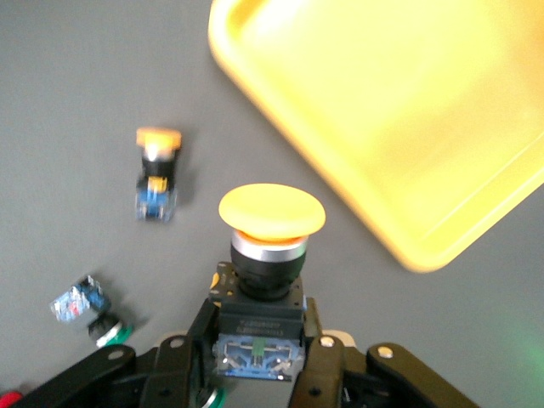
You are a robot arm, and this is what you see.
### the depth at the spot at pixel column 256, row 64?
0.31 m

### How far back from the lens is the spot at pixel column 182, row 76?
0.30 m

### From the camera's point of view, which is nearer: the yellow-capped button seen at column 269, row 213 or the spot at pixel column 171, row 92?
the yellow-capped button seen at column 269, row 213

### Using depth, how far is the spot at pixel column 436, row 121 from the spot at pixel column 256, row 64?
0.19 m

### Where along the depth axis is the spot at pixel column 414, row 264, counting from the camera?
0.34 m

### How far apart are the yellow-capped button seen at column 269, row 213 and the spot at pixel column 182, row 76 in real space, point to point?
0.24 m

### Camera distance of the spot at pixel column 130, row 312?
0.36 m

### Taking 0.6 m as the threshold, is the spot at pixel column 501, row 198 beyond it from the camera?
no

